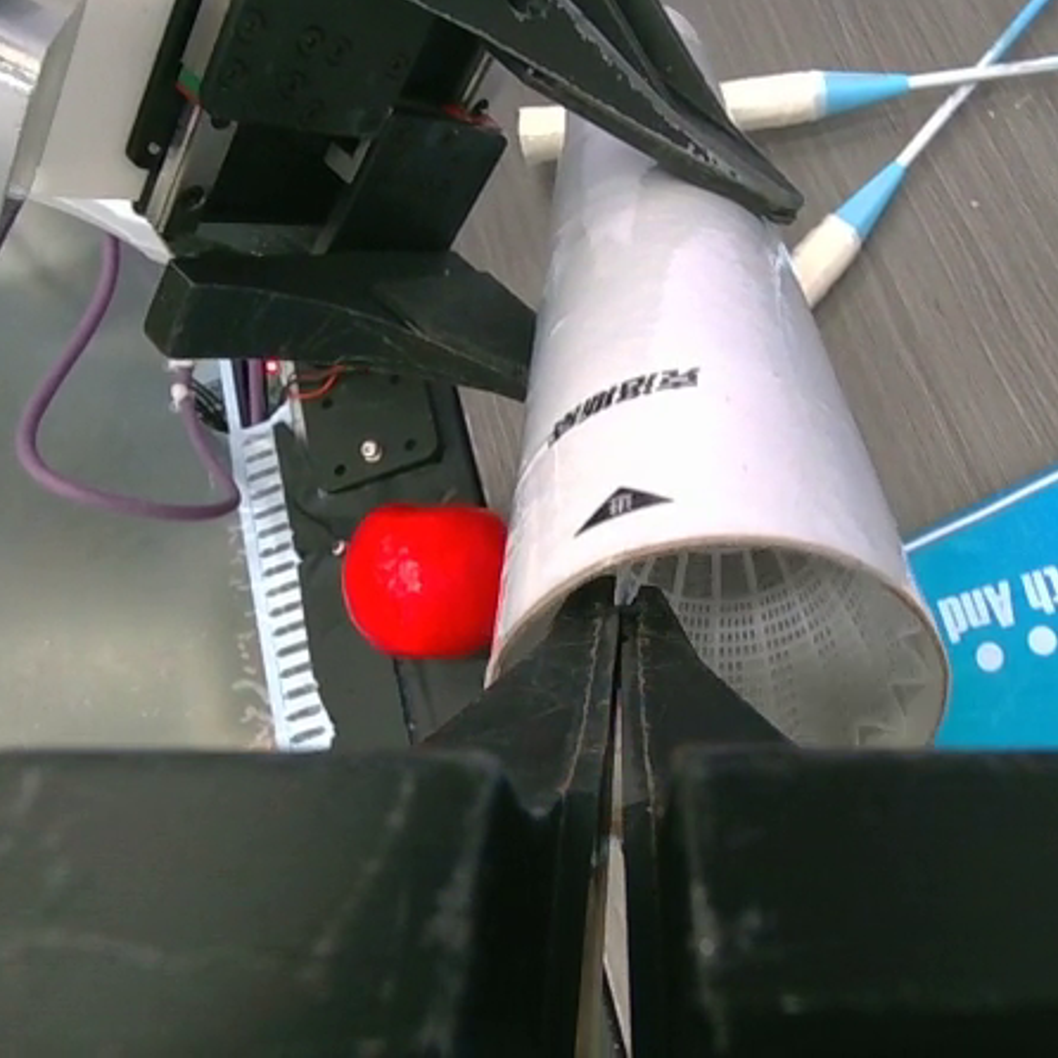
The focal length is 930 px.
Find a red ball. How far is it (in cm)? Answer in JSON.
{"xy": [423, 570], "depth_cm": 39.3}
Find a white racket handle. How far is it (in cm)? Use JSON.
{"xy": [776, 98], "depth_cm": 48.0}
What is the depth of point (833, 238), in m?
0.46
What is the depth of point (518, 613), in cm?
12.2
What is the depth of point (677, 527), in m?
0.12
